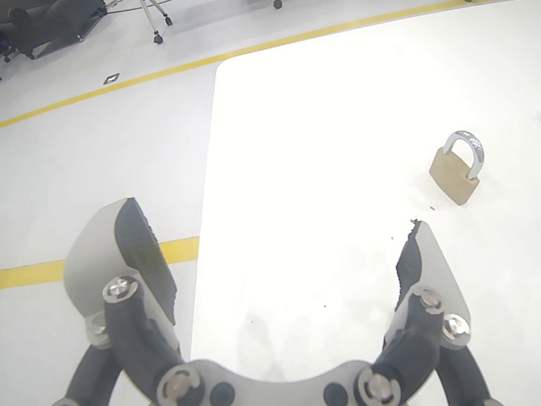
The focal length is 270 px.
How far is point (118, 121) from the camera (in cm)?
177.9
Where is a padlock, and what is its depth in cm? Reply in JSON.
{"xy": [450, 172], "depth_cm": 23.6}
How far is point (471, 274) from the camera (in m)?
0.21
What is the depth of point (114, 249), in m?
0.09
